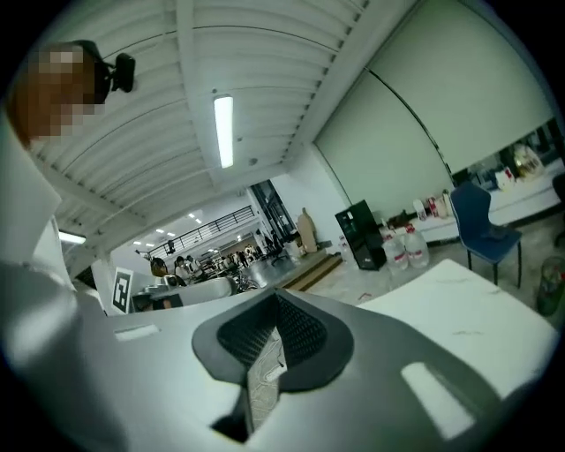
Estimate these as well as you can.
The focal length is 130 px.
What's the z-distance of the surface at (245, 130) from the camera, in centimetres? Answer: Approx. 204.4 centimetres.
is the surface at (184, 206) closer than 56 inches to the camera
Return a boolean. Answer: False
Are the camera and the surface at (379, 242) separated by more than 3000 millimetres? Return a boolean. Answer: False
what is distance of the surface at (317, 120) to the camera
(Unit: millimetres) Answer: Approx. 2217 millimetres.
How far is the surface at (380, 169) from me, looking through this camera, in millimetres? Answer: Approx. 1888 millimetres.
